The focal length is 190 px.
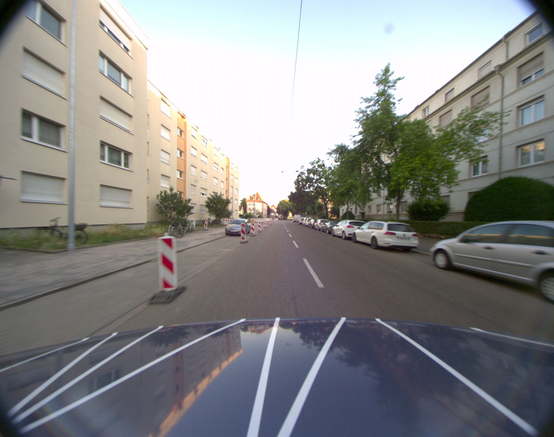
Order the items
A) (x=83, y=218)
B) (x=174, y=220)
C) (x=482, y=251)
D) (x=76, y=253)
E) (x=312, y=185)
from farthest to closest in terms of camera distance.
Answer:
(x=312, y=185)
(x=174, y=220)
(x=83, y=218)
(x=76, y=253)
(x=482, y=251)

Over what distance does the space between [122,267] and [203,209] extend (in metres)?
26.9

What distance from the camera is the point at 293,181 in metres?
42.5

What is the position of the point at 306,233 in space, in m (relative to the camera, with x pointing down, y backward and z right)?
(1.30, -20.32, 3.00)

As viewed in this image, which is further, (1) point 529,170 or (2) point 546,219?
(1) point 529,170

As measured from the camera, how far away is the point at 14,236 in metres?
8.06

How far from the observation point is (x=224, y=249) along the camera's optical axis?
34.8 ft

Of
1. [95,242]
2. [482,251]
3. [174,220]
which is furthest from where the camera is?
[174,220]

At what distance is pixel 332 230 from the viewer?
55.6 ft

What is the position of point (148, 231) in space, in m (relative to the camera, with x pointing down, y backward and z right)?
(0.77, -14.04, -9.33)

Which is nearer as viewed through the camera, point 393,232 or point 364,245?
point 393,232

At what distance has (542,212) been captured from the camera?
9.60m

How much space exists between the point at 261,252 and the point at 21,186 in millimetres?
11187

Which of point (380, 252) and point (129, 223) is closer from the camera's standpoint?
point (380, 252)

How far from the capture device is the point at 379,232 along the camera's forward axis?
9385 millimetres

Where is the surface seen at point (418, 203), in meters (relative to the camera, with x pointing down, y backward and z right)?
(-1.61, -18.06, 13.00)

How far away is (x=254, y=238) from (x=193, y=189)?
17698 mm

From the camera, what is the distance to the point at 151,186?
65.4 ft

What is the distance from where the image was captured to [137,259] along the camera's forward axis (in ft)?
24.2

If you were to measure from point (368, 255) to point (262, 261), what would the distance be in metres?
4.68

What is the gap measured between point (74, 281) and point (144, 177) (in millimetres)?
13276

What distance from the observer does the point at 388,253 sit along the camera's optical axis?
930 centimetres

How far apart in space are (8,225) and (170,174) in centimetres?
1597
